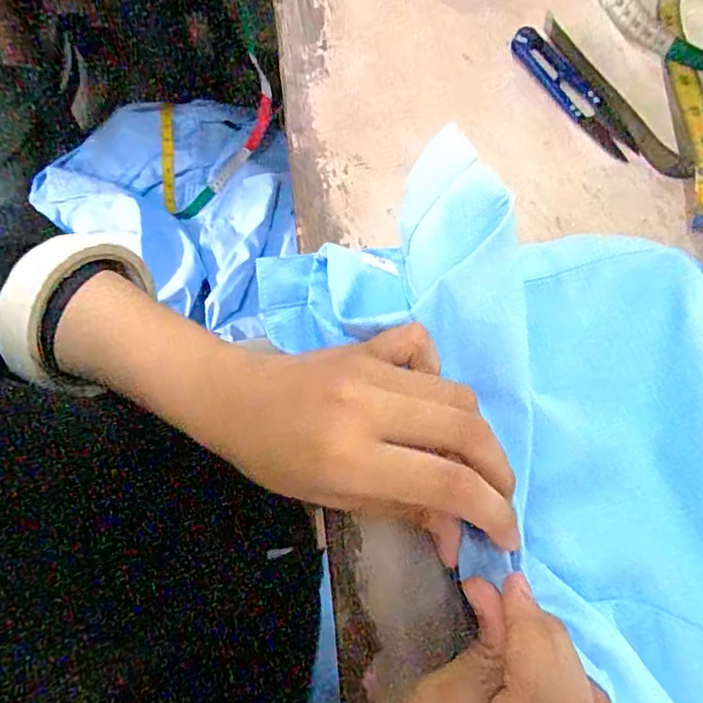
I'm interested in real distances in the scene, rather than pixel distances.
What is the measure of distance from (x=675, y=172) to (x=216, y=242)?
0.65m

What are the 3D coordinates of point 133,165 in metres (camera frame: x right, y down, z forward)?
(-0.355, -0.303, 0.864)

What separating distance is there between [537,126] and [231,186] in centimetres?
59.6

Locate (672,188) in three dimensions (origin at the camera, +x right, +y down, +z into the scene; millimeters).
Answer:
(195, -99, 321)

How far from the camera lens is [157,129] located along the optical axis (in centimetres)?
87.7

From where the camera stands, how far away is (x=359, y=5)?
35.4 cm

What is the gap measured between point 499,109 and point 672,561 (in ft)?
0.89

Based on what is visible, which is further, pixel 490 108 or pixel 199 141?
pixel 199 141

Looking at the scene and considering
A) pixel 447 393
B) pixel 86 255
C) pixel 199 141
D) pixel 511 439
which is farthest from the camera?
pixel 199 141

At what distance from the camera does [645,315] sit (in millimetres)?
258

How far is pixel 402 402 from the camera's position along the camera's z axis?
20.1 cm

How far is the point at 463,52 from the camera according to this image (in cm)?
34.9

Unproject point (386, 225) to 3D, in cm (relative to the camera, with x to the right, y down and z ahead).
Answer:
(2.1, -7.6, 31.9)

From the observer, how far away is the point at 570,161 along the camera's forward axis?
33.1 cm

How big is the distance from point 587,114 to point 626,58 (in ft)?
0.17

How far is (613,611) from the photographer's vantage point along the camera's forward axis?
24.1cm

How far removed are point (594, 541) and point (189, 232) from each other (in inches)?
29.09

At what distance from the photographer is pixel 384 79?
34.1cm

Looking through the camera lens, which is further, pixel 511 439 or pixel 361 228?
pixel 361 228

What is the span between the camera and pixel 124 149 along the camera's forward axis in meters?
0.88

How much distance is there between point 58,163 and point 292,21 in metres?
0.70

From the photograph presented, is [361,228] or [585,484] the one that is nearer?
[585,484]

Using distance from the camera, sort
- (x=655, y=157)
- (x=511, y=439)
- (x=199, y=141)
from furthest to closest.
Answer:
(x=199, y=141)
(x=655, y=157)
(x=511, y=439)
